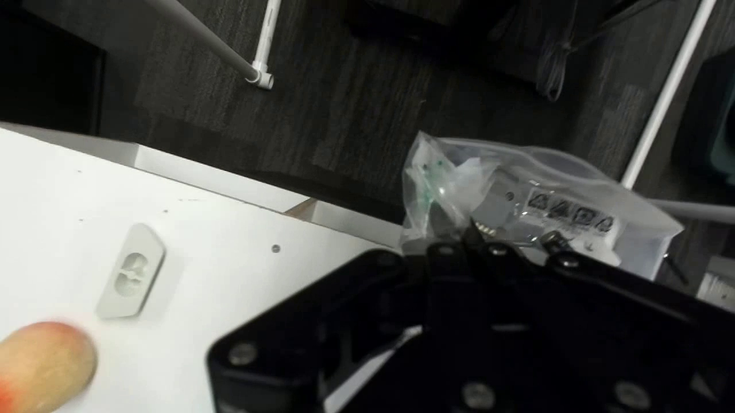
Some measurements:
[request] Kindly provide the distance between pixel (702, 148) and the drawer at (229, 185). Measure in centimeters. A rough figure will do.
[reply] 116 centimeters
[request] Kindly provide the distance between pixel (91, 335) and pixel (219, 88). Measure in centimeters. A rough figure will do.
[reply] 90 centimeters
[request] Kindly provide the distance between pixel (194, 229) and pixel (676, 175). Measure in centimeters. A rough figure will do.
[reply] 134 centimeters
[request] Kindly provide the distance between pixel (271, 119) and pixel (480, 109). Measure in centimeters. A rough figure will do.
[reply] 58 centimeters
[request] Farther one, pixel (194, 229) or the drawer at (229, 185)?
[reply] the drawer at (229, 185)
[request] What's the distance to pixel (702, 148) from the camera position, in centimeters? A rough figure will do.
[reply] 108 centimeters
